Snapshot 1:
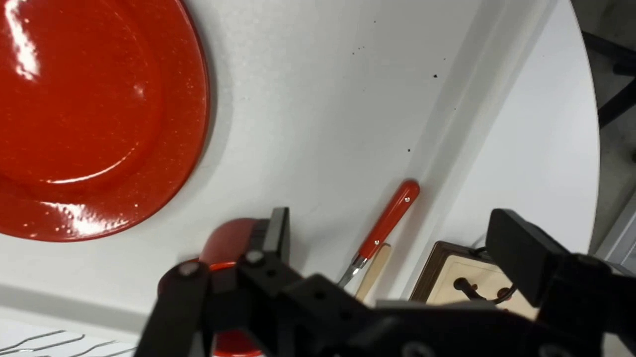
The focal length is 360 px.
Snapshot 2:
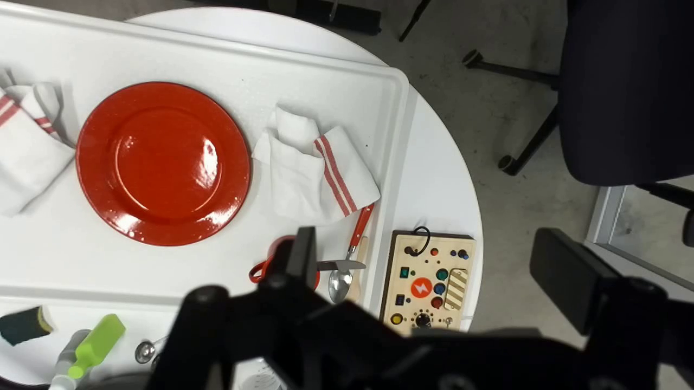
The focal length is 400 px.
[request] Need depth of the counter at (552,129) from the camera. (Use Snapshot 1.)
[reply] I'd say 32.0 centimetres.
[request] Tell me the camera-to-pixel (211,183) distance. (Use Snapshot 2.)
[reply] Close to 64.5 centimetres.
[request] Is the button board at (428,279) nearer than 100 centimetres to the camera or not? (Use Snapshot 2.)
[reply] Yes.
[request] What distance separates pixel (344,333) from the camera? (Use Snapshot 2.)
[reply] I'd estimate 8.7 centimetres.
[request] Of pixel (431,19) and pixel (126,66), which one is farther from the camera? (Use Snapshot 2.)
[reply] Looks like pixel (431,19).
